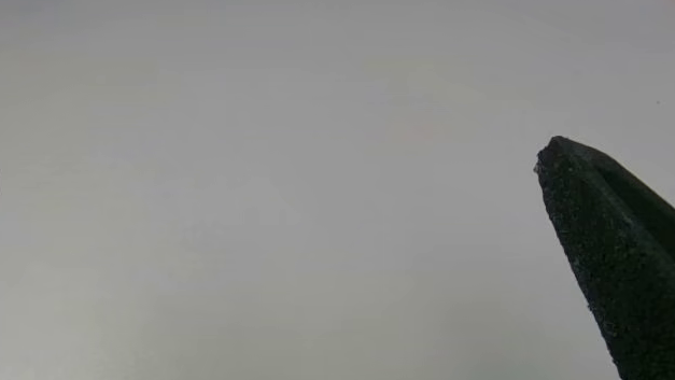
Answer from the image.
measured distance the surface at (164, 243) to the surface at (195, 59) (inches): 5.5
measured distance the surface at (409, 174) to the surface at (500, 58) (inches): 4.6
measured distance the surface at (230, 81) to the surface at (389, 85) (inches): 3.3
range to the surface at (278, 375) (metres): 0.237
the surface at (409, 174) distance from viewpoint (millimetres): 320
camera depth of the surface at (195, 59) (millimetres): 380
